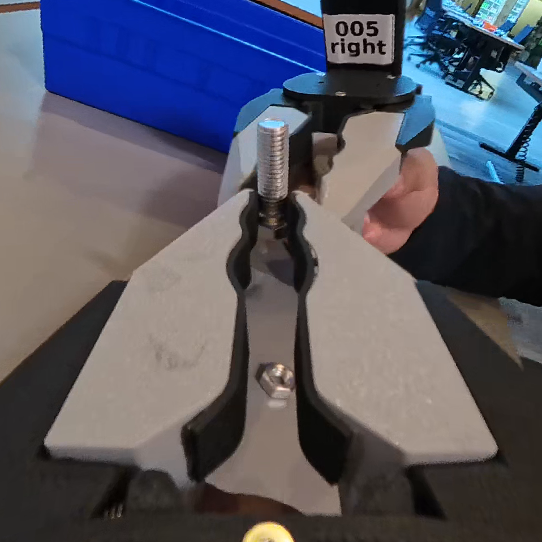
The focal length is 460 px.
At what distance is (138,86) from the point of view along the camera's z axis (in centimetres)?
37.8

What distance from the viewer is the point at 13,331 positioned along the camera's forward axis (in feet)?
0.692

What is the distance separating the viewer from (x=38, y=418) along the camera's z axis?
0.070 metres

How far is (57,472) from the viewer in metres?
0.064

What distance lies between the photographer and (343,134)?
0.639ft
